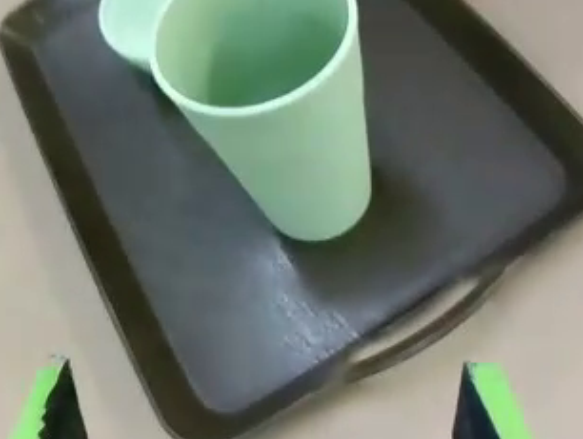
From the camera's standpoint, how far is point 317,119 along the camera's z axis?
272 millimetres

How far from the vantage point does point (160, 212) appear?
431 millimetres

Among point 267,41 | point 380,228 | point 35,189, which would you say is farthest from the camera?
point 35,189

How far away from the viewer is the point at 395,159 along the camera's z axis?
0.412 metres

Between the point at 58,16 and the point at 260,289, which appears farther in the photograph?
the point at 58,16

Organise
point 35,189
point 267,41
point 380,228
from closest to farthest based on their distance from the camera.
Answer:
point 267,41 < point 380,228 < point 35,189

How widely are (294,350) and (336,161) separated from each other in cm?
11.9

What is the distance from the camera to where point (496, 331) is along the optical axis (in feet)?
1.185

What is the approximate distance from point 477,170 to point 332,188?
107 millimetres

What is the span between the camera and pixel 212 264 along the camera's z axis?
1.344ft

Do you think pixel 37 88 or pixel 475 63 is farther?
pixel 37 88

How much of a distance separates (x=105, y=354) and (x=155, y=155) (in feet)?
0.439

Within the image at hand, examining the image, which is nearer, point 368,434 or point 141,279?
point 368,434

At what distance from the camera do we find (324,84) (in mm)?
254

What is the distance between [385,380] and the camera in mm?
364

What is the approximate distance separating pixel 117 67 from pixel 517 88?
0.281m

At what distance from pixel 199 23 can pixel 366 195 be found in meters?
0.142

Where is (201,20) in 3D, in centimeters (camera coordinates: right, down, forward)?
(-4.2, -9.2, 30.9)

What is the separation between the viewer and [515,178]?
1.285 ft

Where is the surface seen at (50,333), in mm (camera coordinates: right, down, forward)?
(-153, 74, 420)

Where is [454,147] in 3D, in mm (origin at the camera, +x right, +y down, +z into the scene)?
(98, -42, 407)

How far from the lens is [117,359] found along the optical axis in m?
0.403

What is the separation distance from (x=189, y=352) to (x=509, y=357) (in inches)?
7.04
